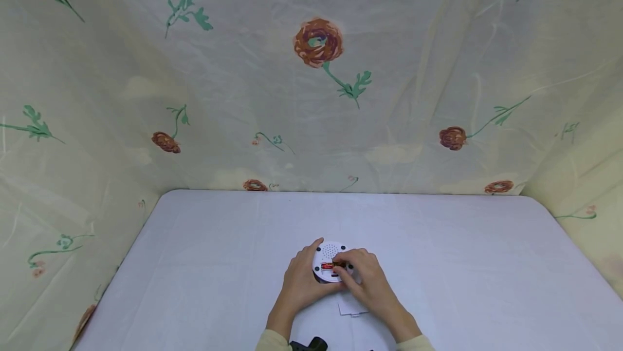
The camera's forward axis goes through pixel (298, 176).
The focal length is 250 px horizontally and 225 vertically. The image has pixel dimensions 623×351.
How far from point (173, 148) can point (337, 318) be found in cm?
52.2

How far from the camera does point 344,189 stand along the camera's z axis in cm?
66.3

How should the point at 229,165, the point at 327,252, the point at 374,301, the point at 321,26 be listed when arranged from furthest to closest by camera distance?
1. the point at 229,165
2. the point at 327,252
3. the point at 374,301
4. the point at 321,26

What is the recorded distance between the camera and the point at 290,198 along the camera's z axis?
2.208ft

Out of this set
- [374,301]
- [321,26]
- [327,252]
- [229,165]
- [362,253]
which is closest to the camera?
[321,26]

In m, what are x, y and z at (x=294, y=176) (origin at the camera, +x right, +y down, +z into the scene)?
(-0.011, -0.001, 0.639)

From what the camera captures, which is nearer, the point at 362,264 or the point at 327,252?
the point at 362,264

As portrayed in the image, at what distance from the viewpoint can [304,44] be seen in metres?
0.368

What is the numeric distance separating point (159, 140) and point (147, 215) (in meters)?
0.223

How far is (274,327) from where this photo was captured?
0.409 m

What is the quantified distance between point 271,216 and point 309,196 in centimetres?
12.2

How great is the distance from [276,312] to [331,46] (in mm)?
488

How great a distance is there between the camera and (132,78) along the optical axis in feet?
1.433

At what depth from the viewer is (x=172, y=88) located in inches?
17.58

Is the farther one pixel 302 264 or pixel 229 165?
pixel 229 165

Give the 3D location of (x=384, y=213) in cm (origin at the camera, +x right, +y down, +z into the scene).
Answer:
(21.4, 10.2, 62.6)

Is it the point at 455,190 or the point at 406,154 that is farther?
the point at 455,190

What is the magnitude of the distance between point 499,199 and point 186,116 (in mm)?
786

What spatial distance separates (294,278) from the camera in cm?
46.8

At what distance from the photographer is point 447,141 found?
52.2 centimetres

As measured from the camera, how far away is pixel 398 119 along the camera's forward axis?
1.595 feet

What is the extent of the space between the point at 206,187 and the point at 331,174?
1.135ft

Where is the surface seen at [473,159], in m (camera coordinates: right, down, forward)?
(0.380, -0.041, 0.543)
